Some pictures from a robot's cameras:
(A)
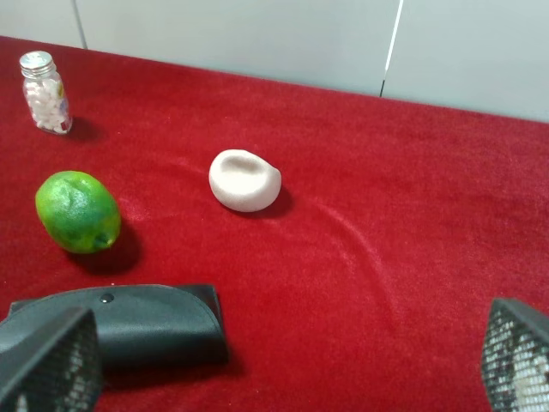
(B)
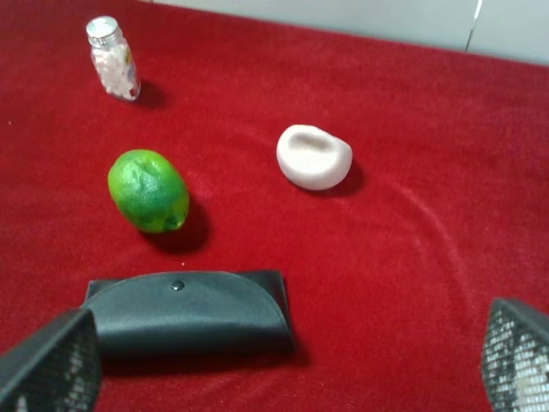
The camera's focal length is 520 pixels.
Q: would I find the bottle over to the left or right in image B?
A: left
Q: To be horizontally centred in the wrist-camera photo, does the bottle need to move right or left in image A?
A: right
